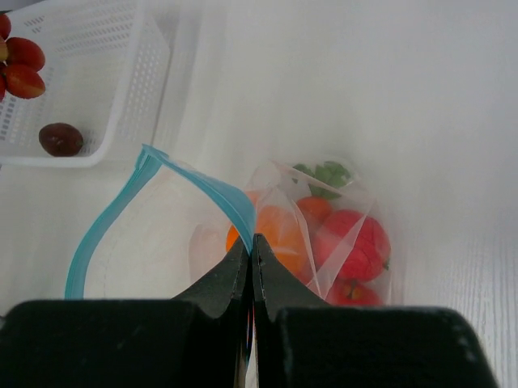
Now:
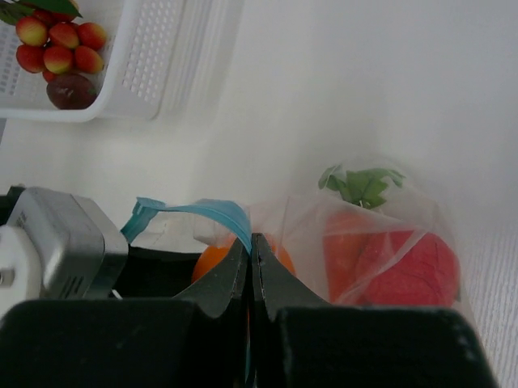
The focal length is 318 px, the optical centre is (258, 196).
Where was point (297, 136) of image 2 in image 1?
[271, 171]
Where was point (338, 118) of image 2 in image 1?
[304, 155]
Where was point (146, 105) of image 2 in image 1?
[139, 149]
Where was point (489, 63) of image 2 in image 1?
[415, 109]
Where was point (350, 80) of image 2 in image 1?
[311, 124]
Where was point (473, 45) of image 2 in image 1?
[402, 96]
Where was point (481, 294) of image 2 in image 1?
[425, 292]
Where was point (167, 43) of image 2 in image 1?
[156, 95]
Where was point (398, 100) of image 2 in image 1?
[350, 139]
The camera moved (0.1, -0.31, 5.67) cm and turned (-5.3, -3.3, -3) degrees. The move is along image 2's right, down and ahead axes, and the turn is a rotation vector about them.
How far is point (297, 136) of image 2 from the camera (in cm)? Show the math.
In image 1: (271, 171)
Lens distortion: small
Without the rotation = (271, 171) rotated by (5.3, 3.3, 3) degrees = (292, 142)
Parallax in y = 142 - 136 = 6 px, too small to triangulate
Depth ≈ 32.7 cm
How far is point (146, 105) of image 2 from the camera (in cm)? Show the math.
In image 1: (139, 149)
Lens distortion: small
Without the rotation = (139, 149) rotated by (5.3, 3.3, 3) degrees = (161, 114)
Parallax in x = 161 - 146 = 15 px
Pixels from centre = 161 - 258 = -97 px
Depth = (focal length · move right - pixels from centre · move ahead) / parallax = (318 · 0.1 - (-97) · 5.67) / 15 = (31.8 - (-549.99)) / 15 = 581.79 / 15 = 38.8 cm
